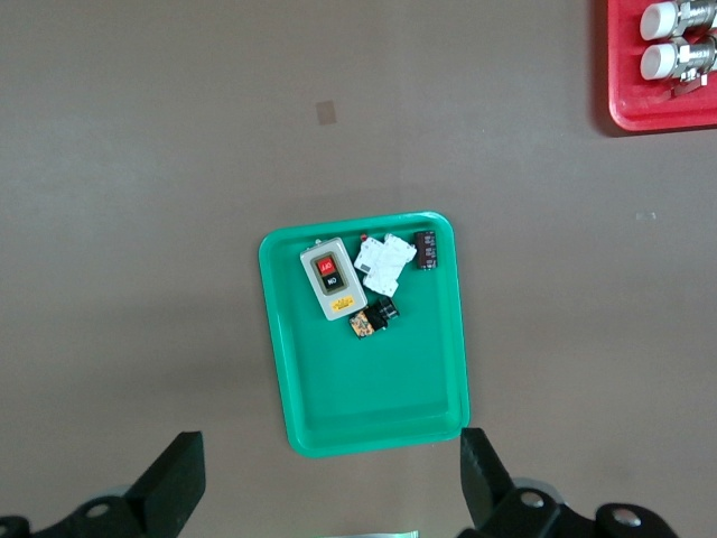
What does the green tray at (389, 389) measure across in centimetres? Number only.
26.1
Need depth of the green tray at (389, 389) from the camera. Answer in centimetres. Number only.
64.0
